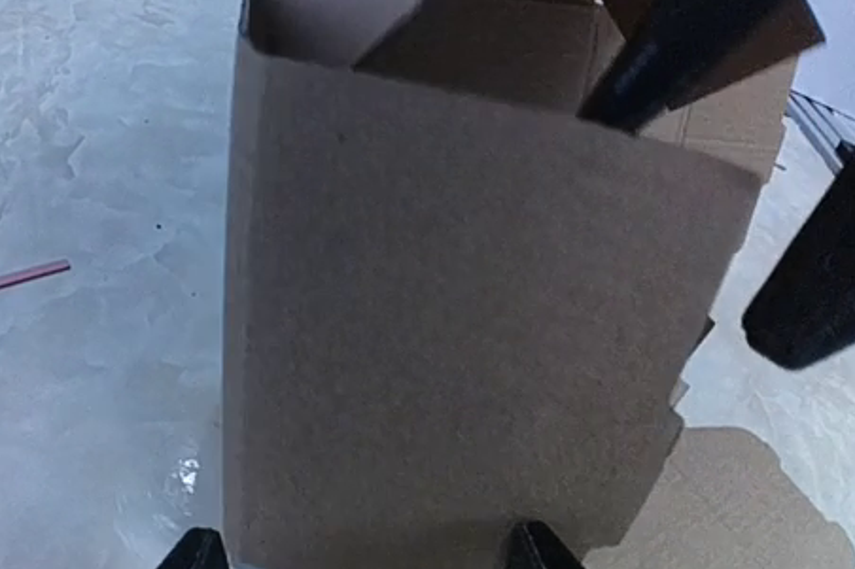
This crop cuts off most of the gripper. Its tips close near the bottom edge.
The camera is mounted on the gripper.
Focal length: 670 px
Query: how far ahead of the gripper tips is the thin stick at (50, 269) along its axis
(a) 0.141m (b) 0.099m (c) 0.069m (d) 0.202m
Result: (b) 0.099m
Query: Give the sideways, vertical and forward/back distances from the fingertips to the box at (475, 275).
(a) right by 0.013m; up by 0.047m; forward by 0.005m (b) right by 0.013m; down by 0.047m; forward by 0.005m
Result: (a) right by 0.013m; up by 0.047m; forward by 0.005m
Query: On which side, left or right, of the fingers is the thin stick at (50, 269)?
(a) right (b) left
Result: (b) left
